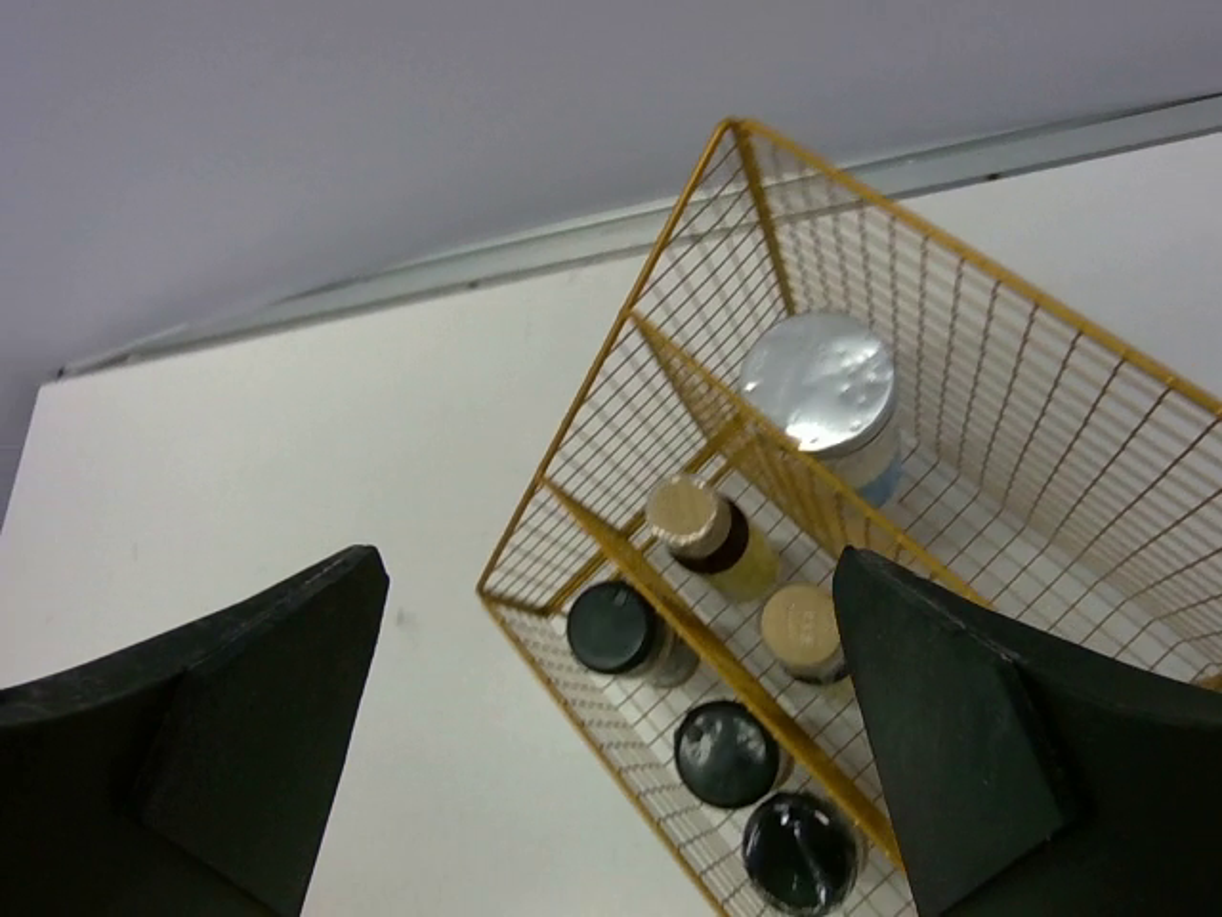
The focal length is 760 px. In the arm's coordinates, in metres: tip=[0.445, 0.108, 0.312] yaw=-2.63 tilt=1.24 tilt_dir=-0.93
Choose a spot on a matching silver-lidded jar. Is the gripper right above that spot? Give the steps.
Matching silver-lidded jar: pixel (821, 383)
Spot straight below the gripper: (808, 677)
Error right in the image: about 0.037 m
Error up in the image: about 0.090 m
Image right, in the arm's axes = (cos(yaw), sin(yaw)) = (cos(-2.63), sin(-2.63)) = (-0.872, -0.490)
Image up, in the arm's axes = (-sin(yaw), cos(yaw)) = (0.490, -0.872)
Move = error right * image right + error up * image up = 0.037 * (-0.872, -0.490) + 0.090 * (0.490, -0.872) = (0.012, -0.097) m
New position = tip + move = (0.445, 0.108) + (0.012, -0.097) = (0.457, 0.011) m
Distance to move = sqrt(0.012^2 + (-0.097)^2) = 0.098 m
Lined up (within 0.02 m)? 0.098 >= 0.02, so no
